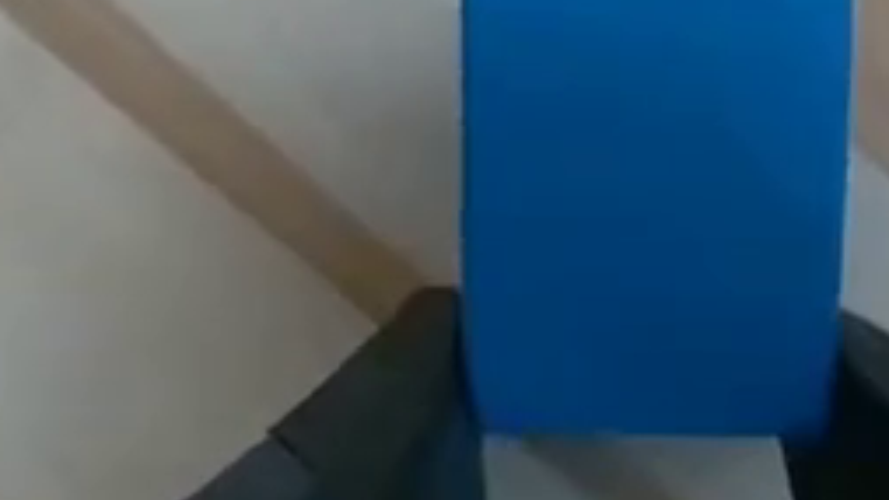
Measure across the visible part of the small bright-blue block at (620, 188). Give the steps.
Physical span ≈ 2.7 cm
Opposite edges: (467, 188), (841, 188)
Span in pixels = 841 - 467 = 374 px
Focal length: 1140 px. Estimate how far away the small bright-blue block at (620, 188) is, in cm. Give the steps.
Depth = focal length * physical span / span in pixels = 1140 * 2.7 / 374 = 8.2 cm
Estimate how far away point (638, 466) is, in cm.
11.1
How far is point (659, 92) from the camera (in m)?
0.082
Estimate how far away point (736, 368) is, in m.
0.085
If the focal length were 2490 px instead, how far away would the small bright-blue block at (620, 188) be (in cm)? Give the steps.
Depth = focal length * physical span / span in pixels = 2490 * 2.7 / 374 = 18.0 cm
